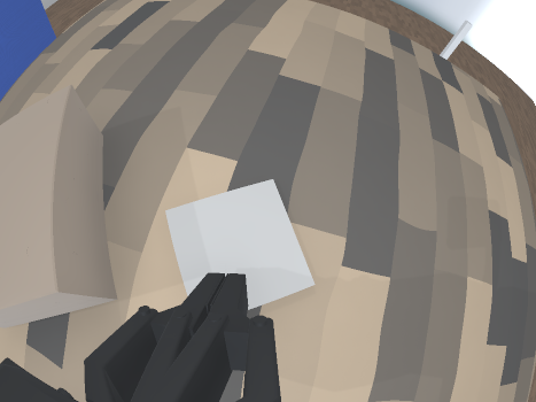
Tell the distance of the fingers tips to the surface at (453, 291). [inches] A rough figure will do. Return JSON.
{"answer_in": 6}
Where does the box at (33, 219) sit laterally compared with the fingertips (inches)? A rough figure will do. Return JSON. Count right as positive.
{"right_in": -3}
Across and up/down, how far is the surface at (381, 38) from where the TCP is pointing (inches)? A rough figure will do. Return JSON. Count right and up as positive.
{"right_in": 6, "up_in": 9}
Is it a move to the right to line the TCP up with the surface at (377, 317)? Return JSON.
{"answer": true}
How far are the tips of the gripper jaws from the tile at (240, 242) (inches)? A rough figure will do. Return JSON.
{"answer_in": 1}
Up or down relative to the camera picture to get the arm pointing at the box at (33, 219)? Return JSON.
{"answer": "up"}
